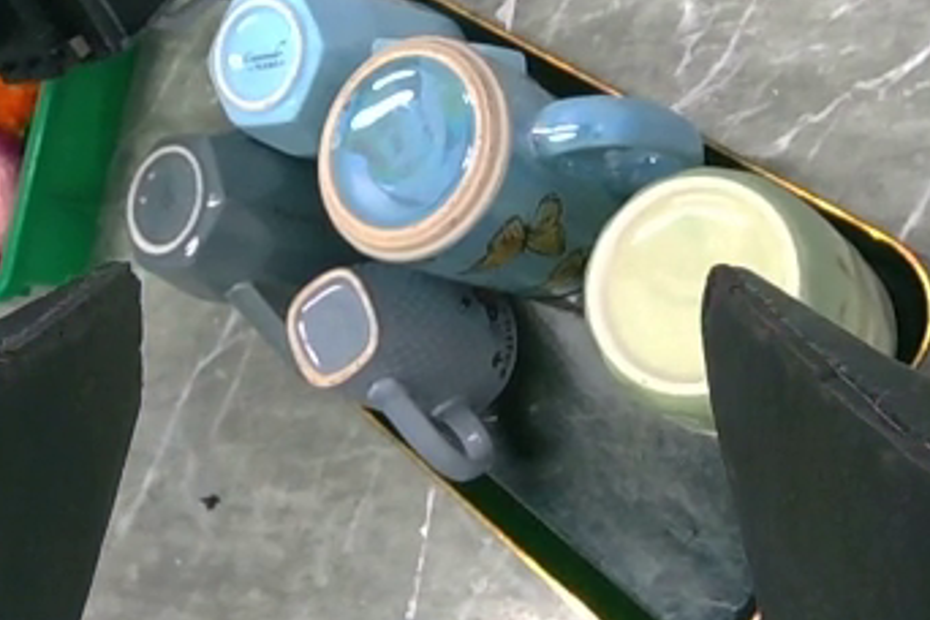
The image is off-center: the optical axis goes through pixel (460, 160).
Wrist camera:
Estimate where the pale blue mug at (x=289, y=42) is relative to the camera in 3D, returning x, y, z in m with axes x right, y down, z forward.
-0.067, -0.047, 0.427
